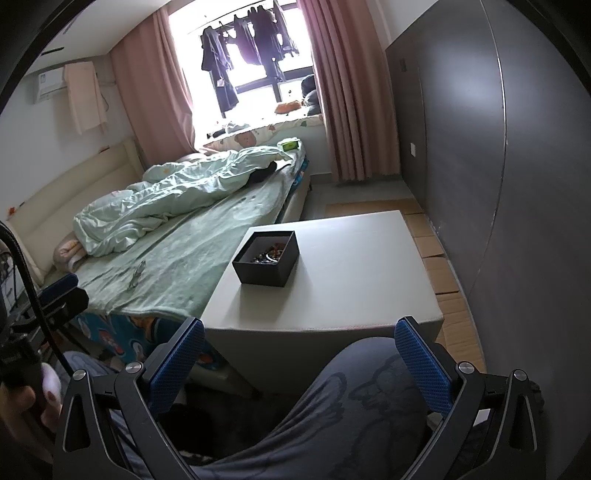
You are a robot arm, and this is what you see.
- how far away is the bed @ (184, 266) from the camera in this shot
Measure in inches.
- The depth is 23 inches.
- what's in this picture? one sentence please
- a bedroom seen over someone's lap and two blue-padded gripper jaws, with an unmade bed, a white table and clothes hanging by a bright window.
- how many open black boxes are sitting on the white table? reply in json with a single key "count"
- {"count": 1}
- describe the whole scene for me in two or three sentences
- it's a bedroom with a bed covered in rumpled pale green bedding on the left and a tall dark grey panelled surface along the right. a white table with a small open black box on it stands in the middle, in front of a person's legs and a gripper with blue pads. at the back, dark clothes hang in front of a bright window framed by pink curtains.
